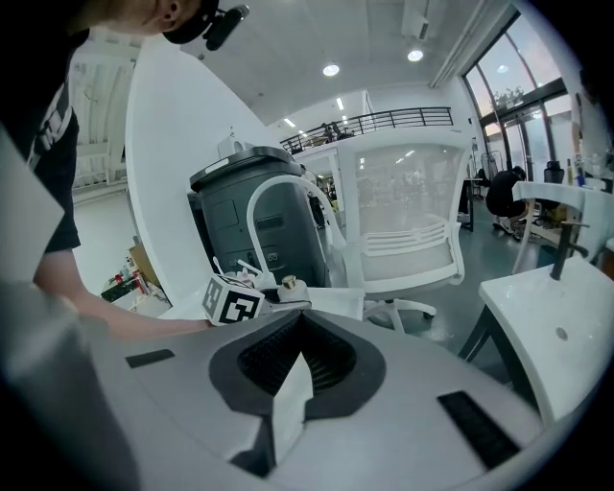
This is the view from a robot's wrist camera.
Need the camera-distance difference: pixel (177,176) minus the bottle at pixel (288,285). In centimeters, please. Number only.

22.8

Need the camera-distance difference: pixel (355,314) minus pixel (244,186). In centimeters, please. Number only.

-26.4

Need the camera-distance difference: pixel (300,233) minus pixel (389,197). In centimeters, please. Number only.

27.9

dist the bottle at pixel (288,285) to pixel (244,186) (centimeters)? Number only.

49.4

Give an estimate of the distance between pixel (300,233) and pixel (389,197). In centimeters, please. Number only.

40.5

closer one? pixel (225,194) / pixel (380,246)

pixel (380,246)

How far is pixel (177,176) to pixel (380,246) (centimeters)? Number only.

93.8

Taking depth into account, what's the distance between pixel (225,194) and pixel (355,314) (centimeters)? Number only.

68.6

